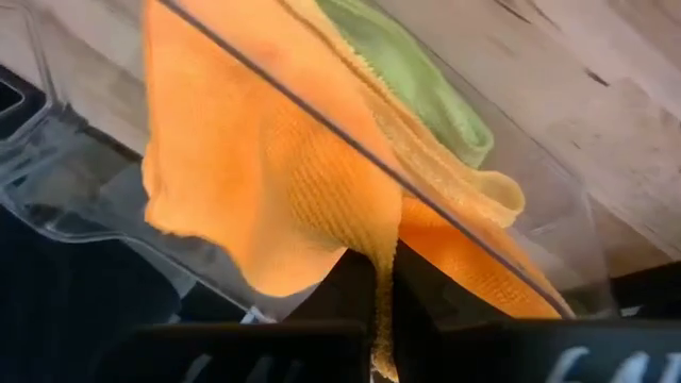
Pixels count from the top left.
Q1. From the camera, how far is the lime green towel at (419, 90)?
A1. Estimated at 6.1 inches.

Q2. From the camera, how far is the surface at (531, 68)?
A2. Estimated at 5.5 inches.

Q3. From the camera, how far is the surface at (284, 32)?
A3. Estimated at 5.1 inches.

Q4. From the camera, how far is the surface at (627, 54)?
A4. Estimated at 4.9 inches.

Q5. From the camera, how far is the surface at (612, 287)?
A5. Estimated at 8.0 inches.

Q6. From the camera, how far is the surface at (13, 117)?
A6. Estimated at 11.2 inches.

